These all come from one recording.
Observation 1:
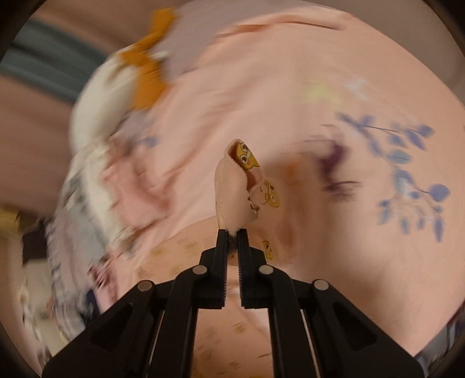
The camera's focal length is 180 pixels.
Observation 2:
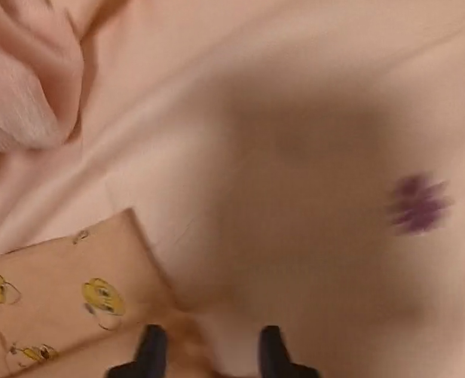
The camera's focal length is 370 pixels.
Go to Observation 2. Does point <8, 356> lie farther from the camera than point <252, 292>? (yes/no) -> yes
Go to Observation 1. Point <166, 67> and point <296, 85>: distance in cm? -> 41.8 cm
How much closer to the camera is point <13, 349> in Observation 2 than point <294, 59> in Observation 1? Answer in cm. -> 12.7 cm
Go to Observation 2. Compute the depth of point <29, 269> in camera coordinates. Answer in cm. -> 19.8 cm
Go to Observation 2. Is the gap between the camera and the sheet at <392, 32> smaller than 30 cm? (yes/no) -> yes
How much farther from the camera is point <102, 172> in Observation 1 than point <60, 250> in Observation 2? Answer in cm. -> 19.5 cm
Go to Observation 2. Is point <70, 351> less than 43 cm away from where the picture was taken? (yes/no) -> yes
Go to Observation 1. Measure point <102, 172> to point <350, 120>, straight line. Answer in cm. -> 59.9 cm
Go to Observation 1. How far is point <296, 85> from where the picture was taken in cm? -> 31.6 cm
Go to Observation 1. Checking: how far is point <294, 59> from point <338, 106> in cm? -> 16.0 cm
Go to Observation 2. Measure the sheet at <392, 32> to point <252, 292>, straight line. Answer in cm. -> 14.5 cm
